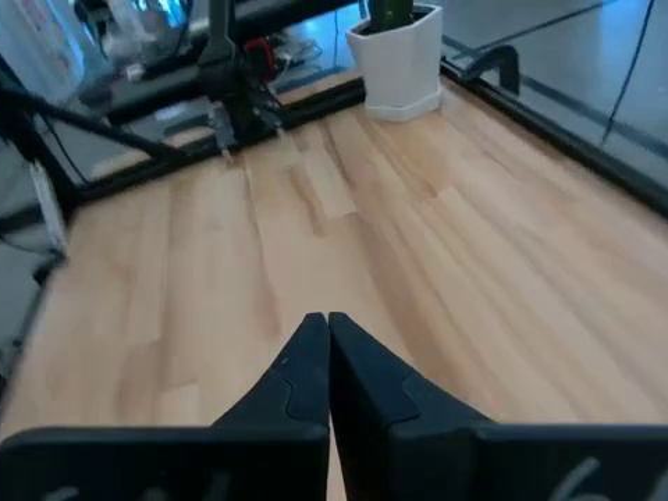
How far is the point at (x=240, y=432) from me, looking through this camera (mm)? 35 millimeters from the camera.
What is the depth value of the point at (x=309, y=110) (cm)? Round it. Around 81 centimeters.
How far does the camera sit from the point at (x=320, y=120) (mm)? 808 millimeters, roughly.
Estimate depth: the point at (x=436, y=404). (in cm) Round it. 7 centimeters, roughly.
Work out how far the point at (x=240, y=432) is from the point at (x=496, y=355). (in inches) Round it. 16 inches
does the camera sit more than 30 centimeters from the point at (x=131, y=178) Yep
